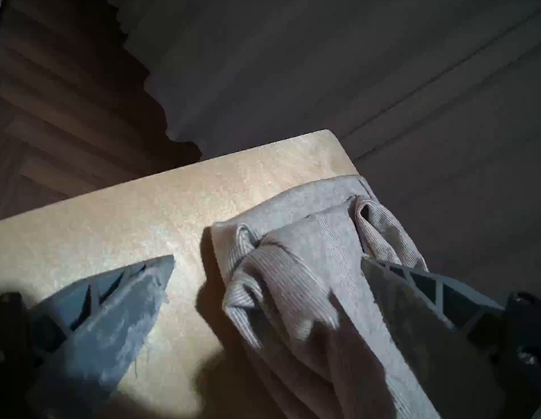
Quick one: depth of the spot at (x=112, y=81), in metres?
1.053 m, roughly.
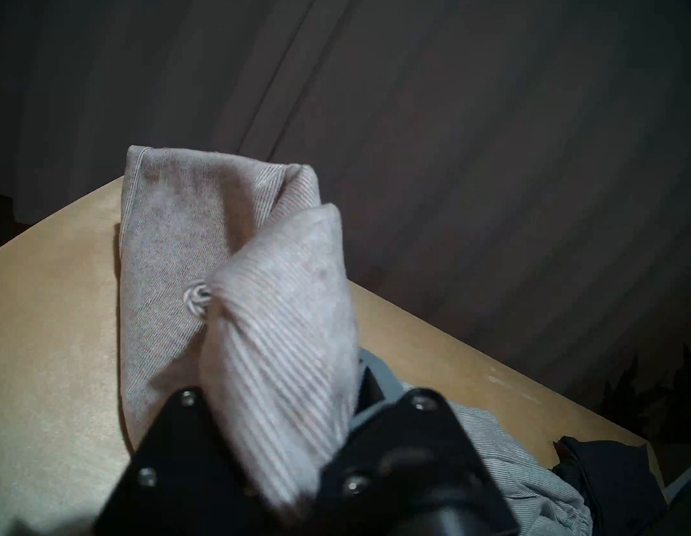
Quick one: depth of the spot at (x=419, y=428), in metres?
0.072 m, roughly.
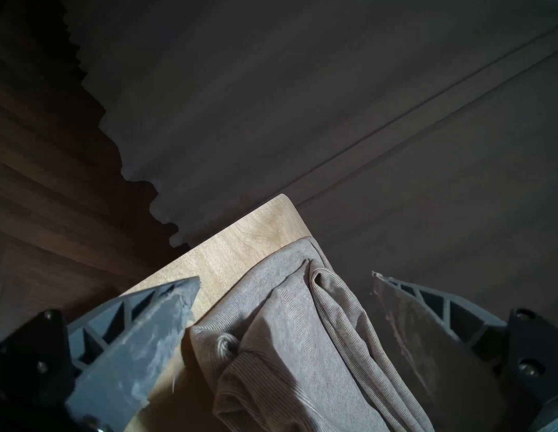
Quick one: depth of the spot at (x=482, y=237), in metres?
0.747 m, roughly.
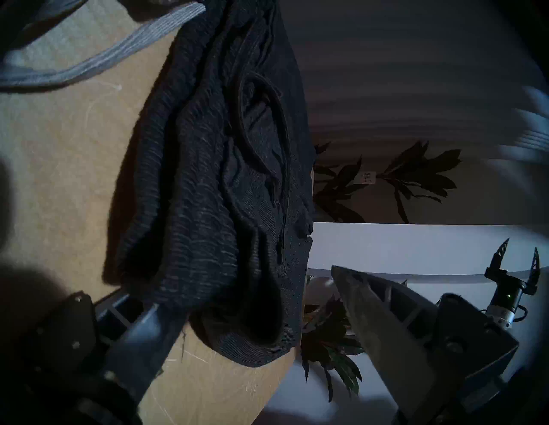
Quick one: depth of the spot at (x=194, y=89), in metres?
0.098 m, roughly.
